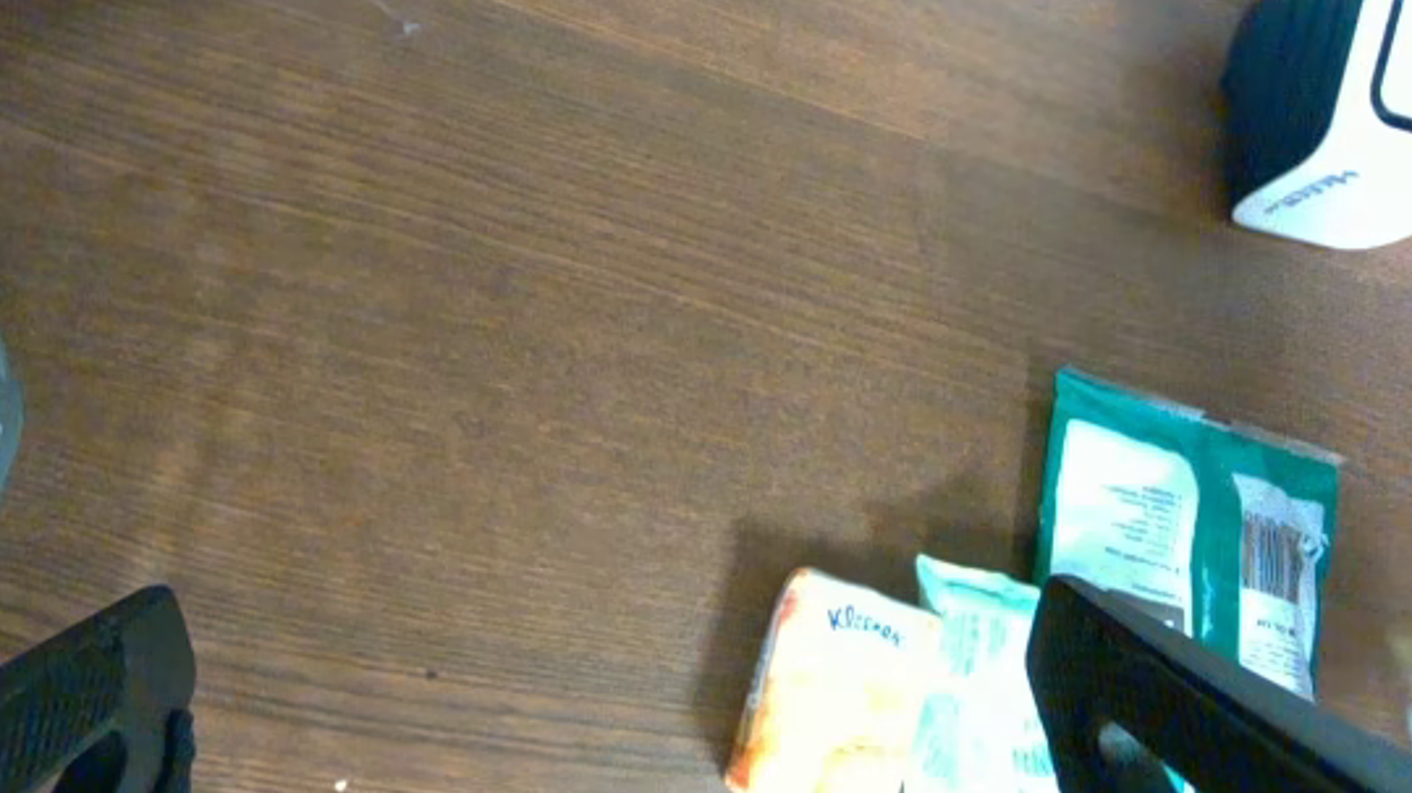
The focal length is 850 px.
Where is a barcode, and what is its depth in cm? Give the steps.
Position in the image: (1274, 545)
Edges: (1265, 589), (1279, 522)
Size in pixels = sqrt((1279 - 1265)**2 + (589 - 522)**2) = 68 px
Real size ~ 2.8 cm
Distance = focal length * real size / size in pixels = 850 * 2.8 / 68 = 35.0 cm
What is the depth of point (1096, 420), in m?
0.349
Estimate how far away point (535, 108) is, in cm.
33.2
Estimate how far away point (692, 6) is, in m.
0.360
